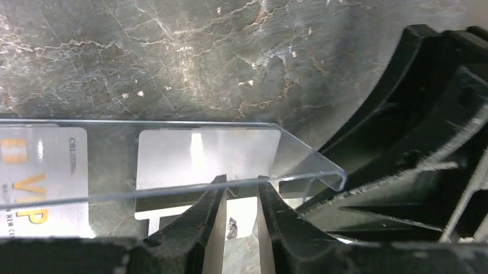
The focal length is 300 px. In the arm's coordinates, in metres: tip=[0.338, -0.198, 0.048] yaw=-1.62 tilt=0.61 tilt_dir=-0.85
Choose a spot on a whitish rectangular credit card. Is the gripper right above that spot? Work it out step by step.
Whitish rectangular credit card: pixel (15, 165)
Spot straight below the gripper: (216, 156)
Gap right in the image ≈ -0.094 m
Gap up in the image ≈ 0.017 m, after correcting for the viewing angle (in raw pixels, the point is below the landing spot)
Image right, in the arm's axes = (cos(yaw), sin(yaw)) = (cos(-1.62), sin(-1.62)) = (-0.049, -0.999)
Image up, in the arm's axes = (-sin(yaw), cos(yaw)) = (0.999, -0.049)
Move = gap right × image right + gap up × image up = -0.094 × (-0.049, -0.999) + 0.017 × (0.999, -0.049) = (0.022, 0.093) m
Target = tip + move = (0.338, -0.198) + (0.022, 0.093) = (0.360, -0.105) m
Distance to move = √(0.022² + 0.093²) = 0.096 m
Lined up (within 0.02 m)? 0.096 ≥ 0.02, so no
